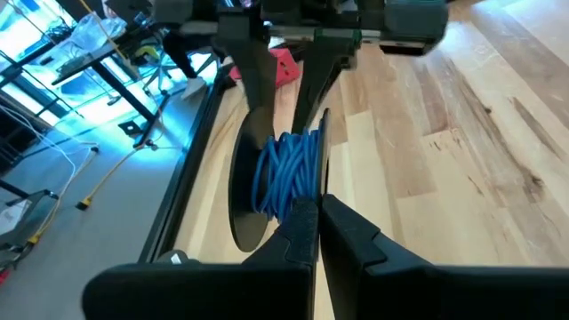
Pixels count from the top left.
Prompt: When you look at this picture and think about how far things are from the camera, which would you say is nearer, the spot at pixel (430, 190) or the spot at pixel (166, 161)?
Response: the spot at pixel (430, 190)

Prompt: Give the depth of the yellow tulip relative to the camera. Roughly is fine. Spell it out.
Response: can't see any yellow tulip

